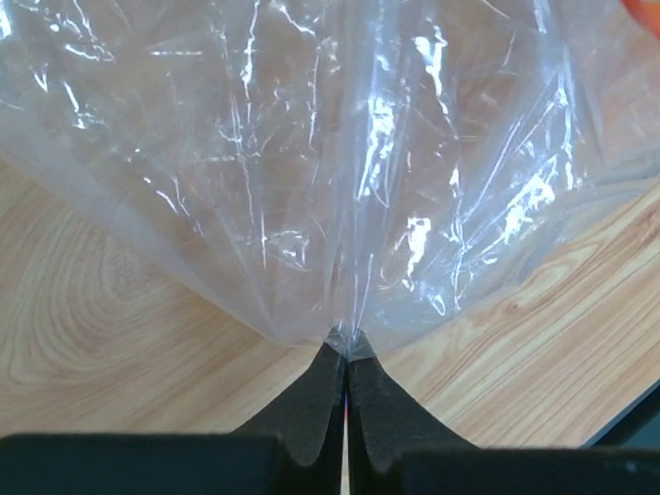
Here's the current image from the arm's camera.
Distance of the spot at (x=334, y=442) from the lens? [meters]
0.071
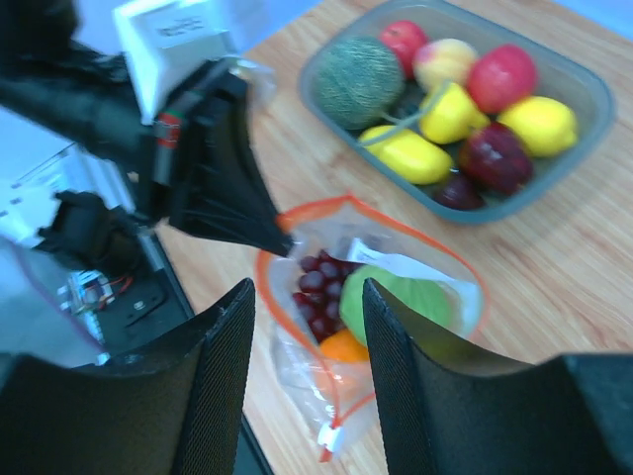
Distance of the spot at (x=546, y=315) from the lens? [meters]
0.408
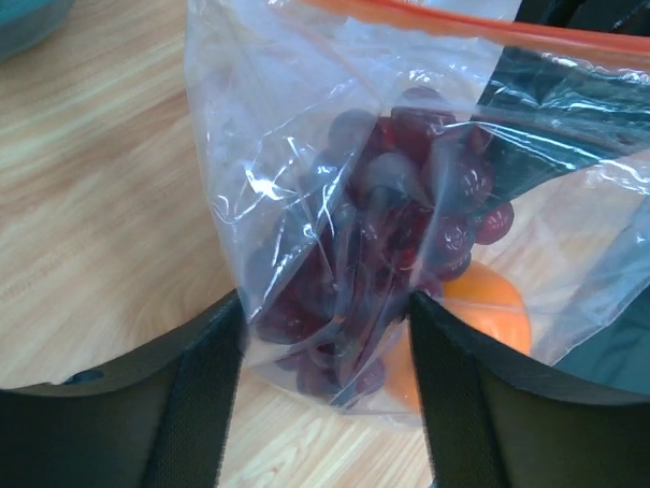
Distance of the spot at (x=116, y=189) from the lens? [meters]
0.211
